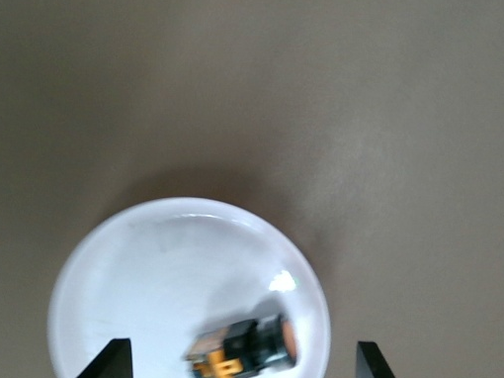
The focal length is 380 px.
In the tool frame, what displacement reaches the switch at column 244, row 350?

Left by 0.2in, down by 1.3in, forward by 2.7in.

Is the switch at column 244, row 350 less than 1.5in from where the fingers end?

No.

